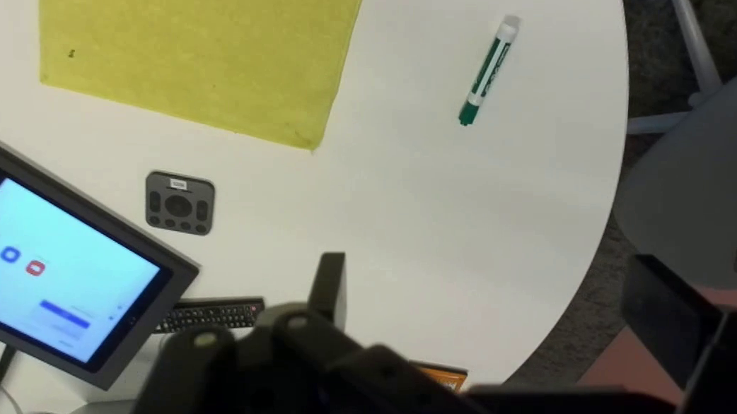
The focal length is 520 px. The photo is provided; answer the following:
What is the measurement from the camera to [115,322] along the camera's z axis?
74.0cm

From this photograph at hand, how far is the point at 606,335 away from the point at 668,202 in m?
0.913

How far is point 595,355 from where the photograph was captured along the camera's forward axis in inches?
75.68

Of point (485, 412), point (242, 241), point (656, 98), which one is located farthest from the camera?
point (656, 98)

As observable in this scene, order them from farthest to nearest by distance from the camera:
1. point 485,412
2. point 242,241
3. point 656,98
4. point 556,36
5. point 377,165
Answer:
point 656,98 > point 242,241 > point 377,165 > point 556,36 > point 485,412

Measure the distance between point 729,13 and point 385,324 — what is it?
1.176 metres

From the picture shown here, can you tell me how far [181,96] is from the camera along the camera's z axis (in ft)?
1.991

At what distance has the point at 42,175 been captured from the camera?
0.665 metres

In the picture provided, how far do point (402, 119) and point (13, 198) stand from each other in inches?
19.26

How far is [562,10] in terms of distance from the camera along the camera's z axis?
0.536m

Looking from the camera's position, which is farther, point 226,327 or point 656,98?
point 656,98

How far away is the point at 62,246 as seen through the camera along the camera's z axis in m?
0.690

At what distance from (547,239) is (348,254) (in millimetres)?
276

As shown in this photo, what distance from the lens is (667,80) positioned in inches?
53.12

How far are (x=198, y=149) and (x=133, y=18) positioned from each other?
16.1 centimetres

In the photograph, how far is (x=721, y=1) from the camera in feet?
4.034

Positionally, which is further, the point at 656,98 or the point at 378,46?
the point at 656,98

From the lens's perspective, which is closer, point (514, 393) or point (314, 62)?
point (514, 393)

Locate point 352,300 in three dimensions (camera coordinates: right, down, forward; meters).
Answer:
(-0.023, 0.141, 0.782)

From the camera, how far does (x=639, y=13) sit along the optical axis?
1.259 m

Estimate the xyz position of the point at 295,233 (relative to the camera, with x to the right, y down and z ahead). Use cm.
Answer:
(-10.0, 3.6, 71.4)

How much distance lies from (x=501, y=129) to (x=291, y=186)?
0.273 m

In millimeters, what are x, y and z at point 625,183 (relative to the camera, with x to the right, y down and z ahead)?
(555, -51, 1098)
